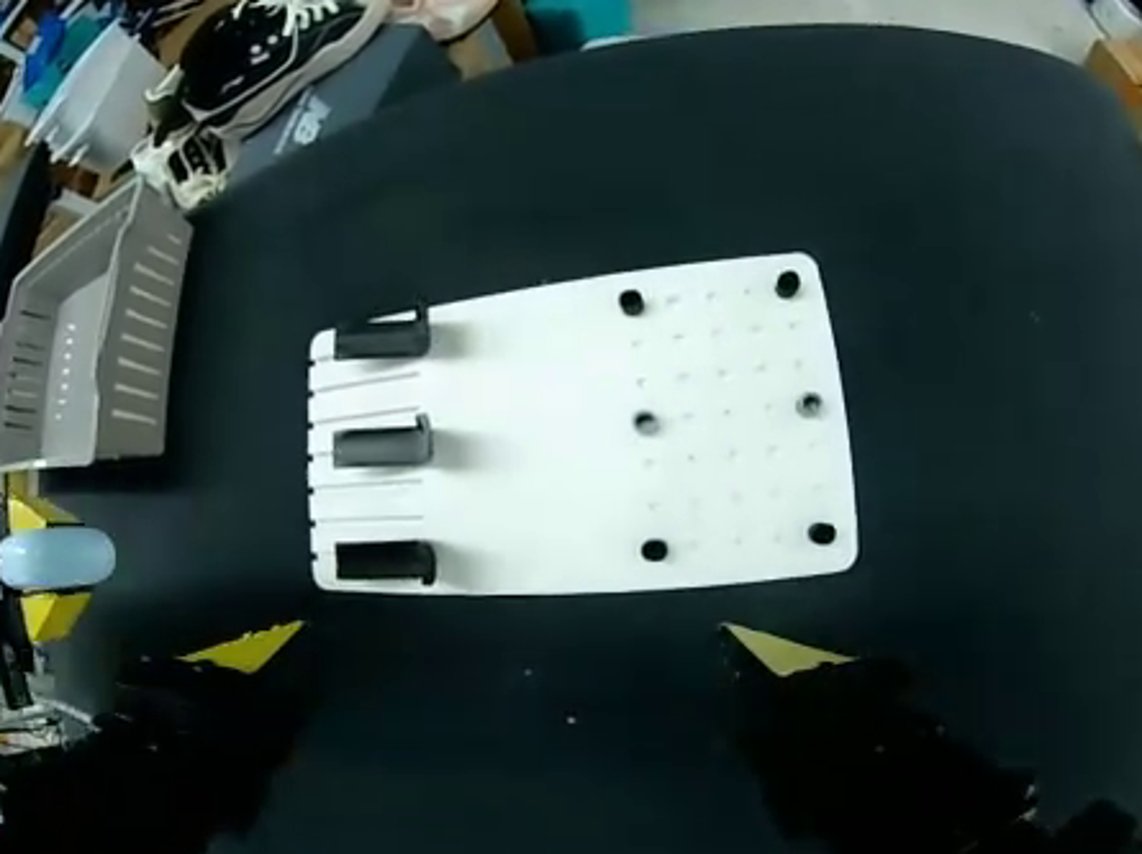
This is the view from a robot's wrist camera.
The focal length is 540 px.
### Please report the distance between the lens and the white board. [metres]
0.268

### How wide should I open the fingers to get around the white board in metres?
0.158

